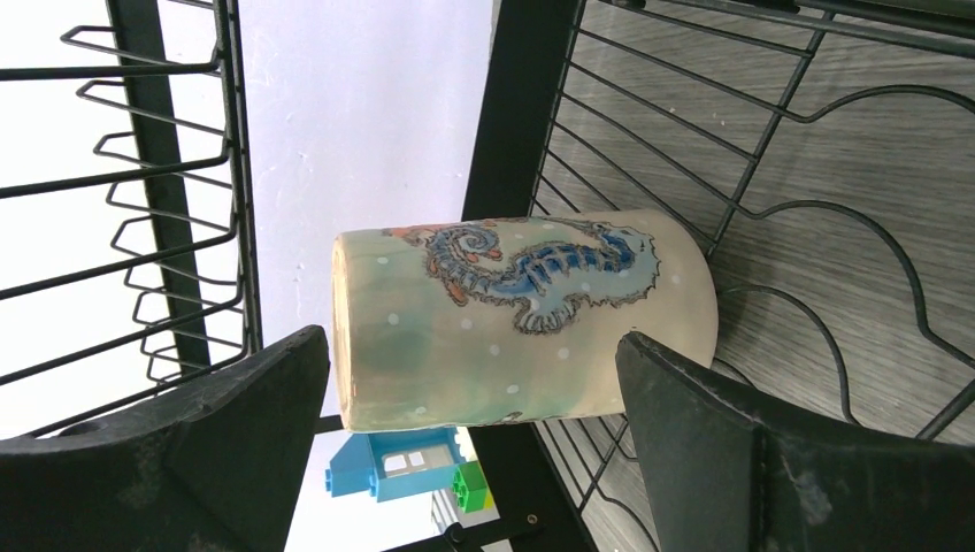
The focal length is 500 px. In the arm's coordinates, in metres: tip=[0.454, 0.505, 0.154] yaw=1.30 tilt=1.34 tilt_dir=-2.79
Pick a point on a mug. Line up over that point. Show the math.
Mug: at (489, 307)
Where the gripper would land: (721, 333)
Error right in the picture ≈ -0.013 m
Error up in the picture ≈ 0.010 m
Picture right, in the arm's axes = (cos(yaw), sin(yaw)) = (cos(1.30), sin(1.30)) = (0.267, 0.964)
Picture up, in the arm's axes = (-sin(yaw), cos(yaw)) = (-0.964, 0.267)
Move = error right × picture right + error up × picture up = -0.013 × (0.267, 0.964) + 0.010 × (-0.964, 0.267) = (-0.013, -0.010) m
Goal = tip + move = (0.454, 0.505) + (-0.013, -0.010) = (0.441, 0.495) m
Distance to move = √((-0.013)² + (-0.010)²) = 0.016 m
Lined up already (within 0.02 m)? 0.016 < 0.02, so yes
